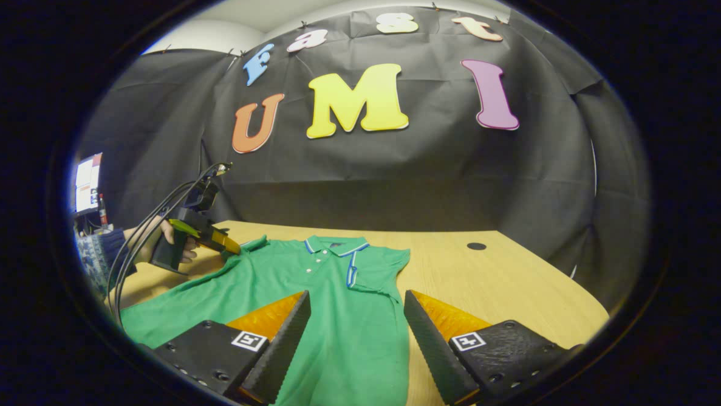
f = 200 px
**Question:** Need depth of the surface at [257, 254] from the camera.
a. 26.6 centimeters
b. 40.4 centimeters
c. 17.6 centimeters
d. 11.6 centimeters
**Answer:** b

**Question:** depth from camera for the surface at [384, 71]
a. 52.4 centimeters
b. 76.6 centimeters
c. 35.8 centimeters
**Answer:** a

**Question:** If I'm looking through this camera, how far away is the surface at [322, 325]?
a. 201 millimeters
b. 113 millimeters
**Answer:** a

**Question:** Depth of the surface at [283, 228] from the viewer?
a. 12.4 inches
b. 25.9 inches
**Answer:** b

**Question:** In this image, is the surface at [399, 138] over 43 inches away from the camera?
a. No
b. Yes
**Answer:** a

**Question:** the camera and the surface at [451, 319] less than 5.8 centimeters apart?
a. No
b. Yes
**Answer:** a

